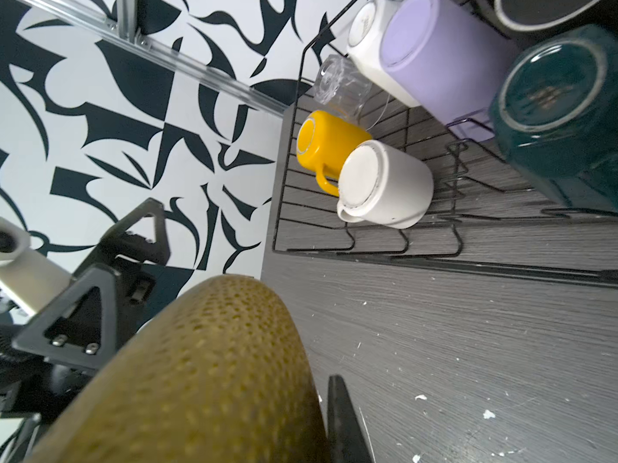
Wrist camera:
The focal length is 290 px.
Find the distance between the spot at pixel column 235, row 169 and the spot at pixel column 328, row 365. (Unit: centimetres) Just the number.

54

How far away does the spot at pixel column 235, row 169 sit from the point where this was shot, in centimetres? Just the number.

80

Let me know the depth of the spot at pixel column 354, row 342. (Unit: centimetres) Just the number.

43

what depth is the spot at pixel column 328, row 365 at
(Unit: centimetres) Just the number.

48

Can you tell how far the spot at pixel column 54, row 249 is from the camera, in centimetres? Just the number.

61

